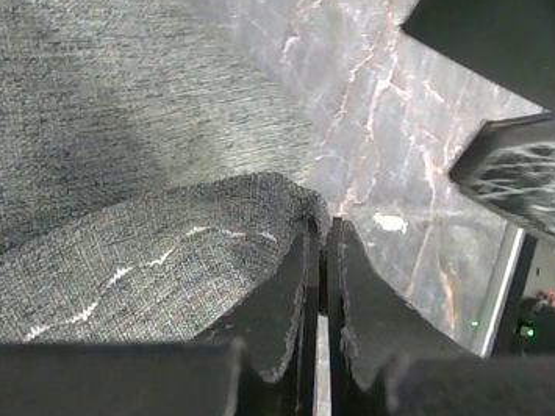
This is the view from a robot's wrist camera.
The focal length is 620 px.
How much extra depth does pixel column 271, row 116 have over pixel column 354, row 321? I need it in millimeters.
125 millimeters
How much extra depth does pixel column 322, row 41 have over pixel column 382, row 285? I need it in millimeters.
144 millimeters
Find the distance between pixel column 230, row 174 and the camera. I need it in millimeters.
190 millimeters
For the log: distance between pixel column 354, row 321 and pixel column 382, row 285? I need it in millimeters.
17 millimeters
